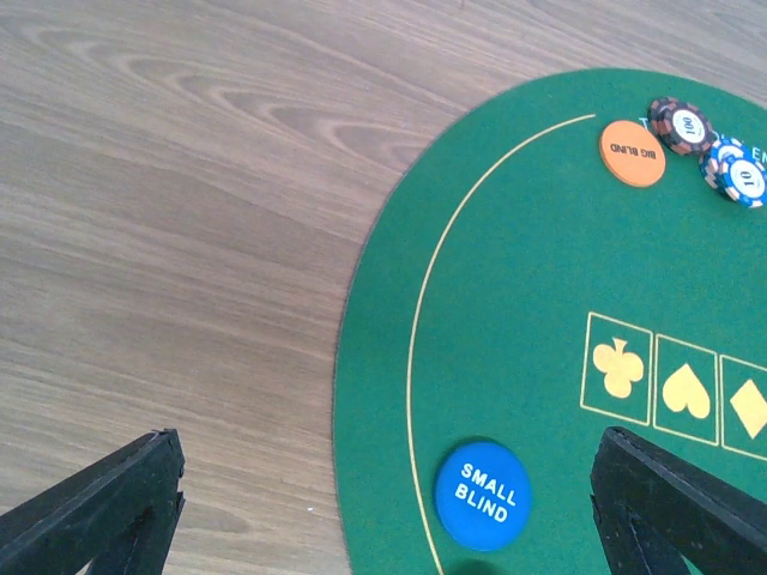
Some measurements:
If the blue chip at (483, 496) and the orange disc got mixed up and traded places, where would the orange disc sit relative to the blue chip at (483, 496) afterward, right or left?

left

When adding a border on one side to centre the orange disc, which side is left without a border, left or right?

left

